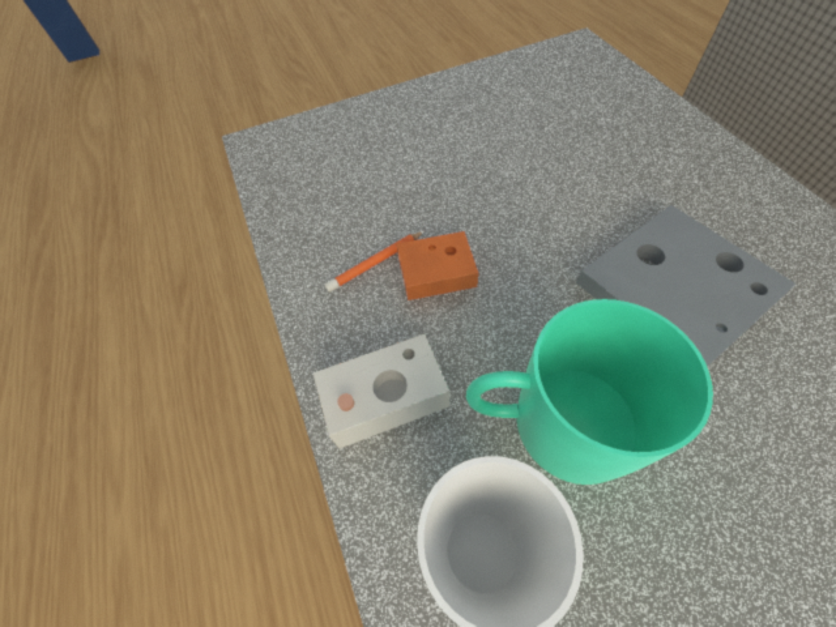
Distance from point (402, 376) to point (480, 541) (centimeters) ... 12 cm
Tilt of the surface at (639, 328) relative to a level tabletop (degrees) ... 90°
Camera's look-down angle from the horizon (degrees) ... 58°
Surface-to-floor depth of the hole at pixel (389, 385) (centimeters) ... 2 cm
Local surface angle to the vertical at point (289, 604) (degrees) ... 90°
